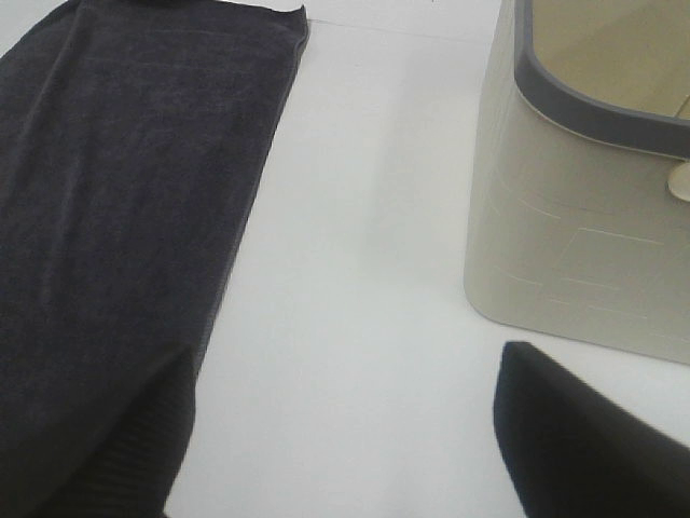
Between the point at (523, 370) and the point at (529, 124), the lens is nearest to the point at (523, 370).
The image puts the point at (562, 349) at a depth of forty-one centimetres.
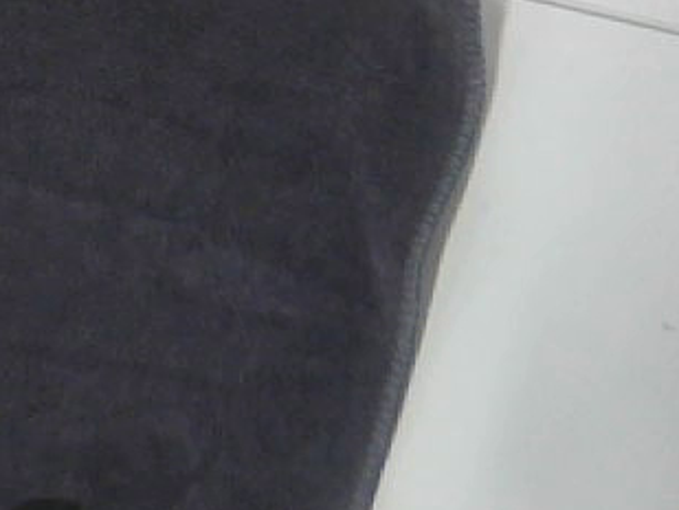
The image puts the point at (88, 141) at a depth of thirty-five centimetres.
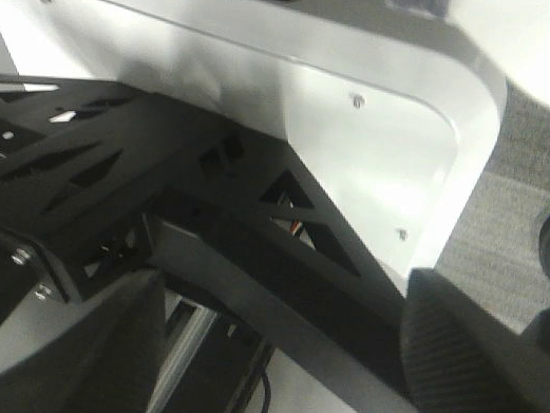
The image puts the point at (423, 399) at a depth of eleven centimetres.
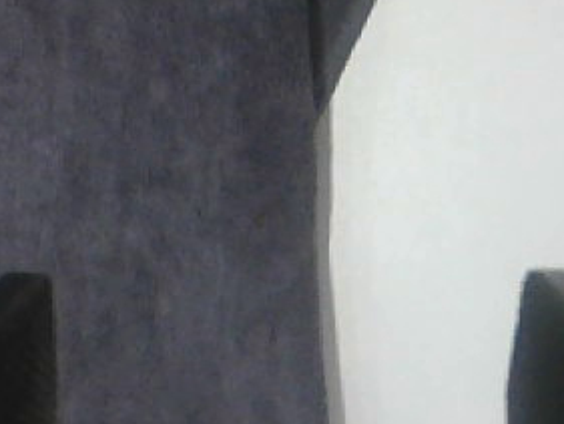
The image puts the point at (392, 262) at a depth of thirty-one centimetres.
